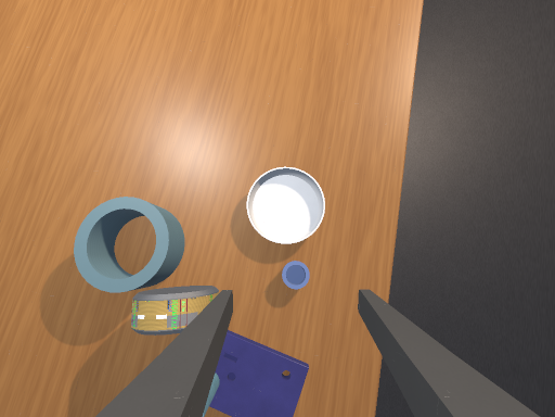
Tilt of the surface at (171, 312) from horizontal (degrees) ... 14
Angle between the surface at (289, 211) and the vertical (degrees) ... 90
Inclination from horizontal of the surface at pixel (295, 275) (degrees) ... 1
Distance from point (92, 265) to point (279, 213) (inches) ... 8
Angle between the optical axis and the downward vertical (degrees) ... 11
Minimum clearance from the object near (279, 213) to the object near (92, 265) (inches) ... 3
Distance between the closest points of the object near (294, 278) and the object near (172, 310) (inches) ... 3
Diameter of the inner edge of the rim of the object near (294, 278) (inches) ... 1
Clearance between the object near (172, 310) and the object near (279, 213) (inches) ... 3
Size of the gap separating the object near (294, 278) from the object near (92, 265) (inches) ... 5
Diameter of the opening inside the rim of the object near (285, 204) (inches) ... 4
